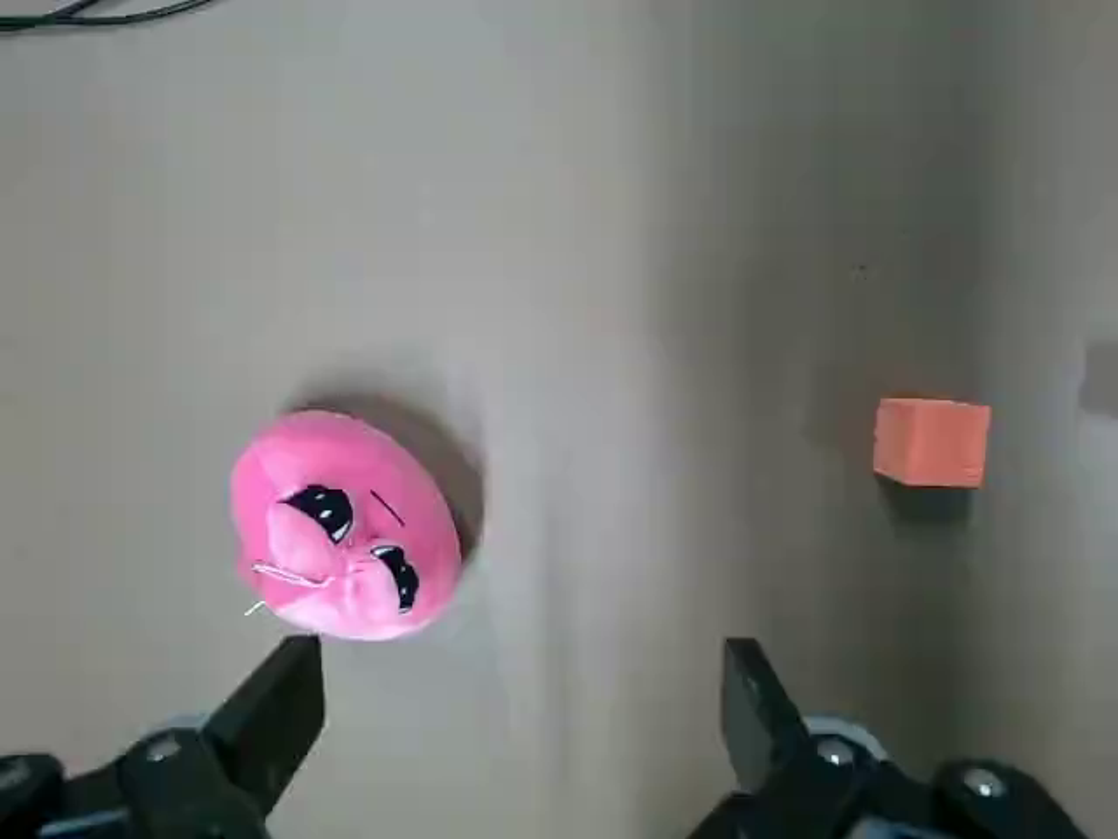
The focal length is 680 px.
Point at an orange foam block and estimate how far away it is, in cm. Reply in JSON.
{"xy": [930, 441], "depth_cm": 52.3}
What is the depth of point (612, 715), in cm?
62.3
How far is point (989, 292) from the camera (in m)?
0.56
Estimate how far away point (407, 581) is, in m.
0.45
